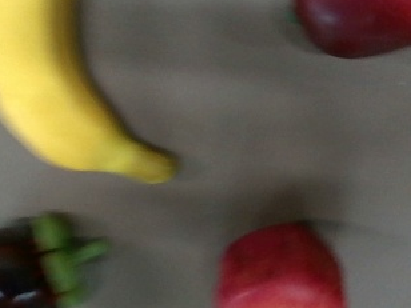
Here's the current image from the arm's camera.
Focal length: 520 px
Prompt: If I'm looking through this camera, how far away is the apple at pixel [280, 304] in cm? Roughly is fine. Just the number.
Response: 23

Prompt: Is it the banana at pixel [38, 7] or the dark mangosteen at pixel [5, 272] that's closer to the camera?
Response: banana

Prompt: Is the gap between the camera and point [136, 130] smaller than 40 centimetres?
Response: Yes

